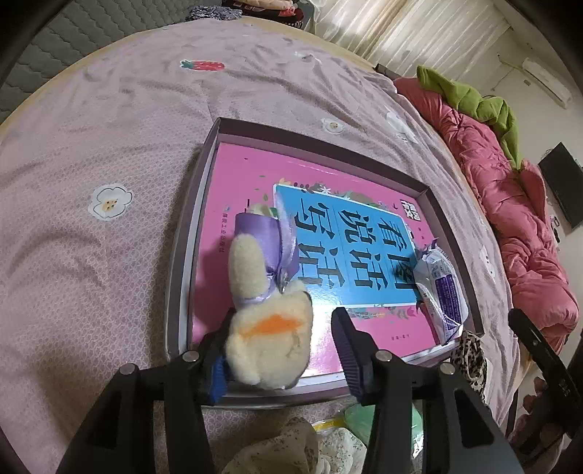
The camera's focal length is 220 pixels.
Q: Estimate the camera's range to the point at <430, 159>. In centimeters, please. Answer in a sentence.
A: I'd say 39.7cm.
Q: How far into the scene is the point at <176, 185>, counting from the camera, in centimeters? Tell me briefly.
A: Depth: 15.8cm.
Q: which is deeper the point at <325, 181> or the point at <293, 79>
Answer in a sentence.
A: The farther one is the point at <293, 79>.
